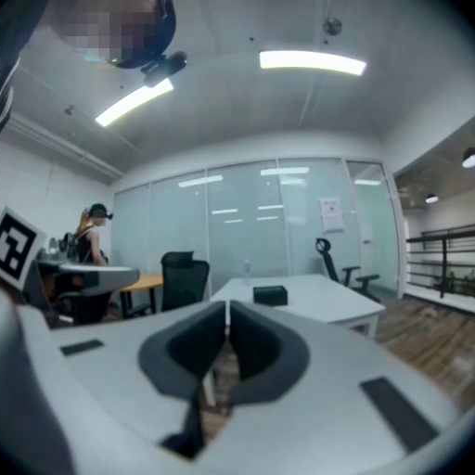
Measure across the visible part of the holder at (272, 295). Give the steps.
Actual size: about 19.6 cm
Endpoints: (253, 295), (287, 295)
Size in pixels = 287 - 253 = 34 px
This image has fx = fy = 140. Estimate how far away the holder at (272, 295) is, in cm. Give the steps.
Distance from the camera = focal length * actual size / size in pixels = 140 * 19.6 / 34 = 80.7 cm
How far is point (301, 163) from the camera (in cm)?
178.6
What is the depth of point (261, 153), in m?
1.94
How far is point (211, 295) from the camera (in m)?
1.87
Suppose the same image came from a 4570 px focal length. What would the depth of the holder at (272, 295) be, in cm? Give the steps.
Distance from the camera = focal length * actual size / size in pixels = 4570 * 19.6 / 34 = 2634.5 cm
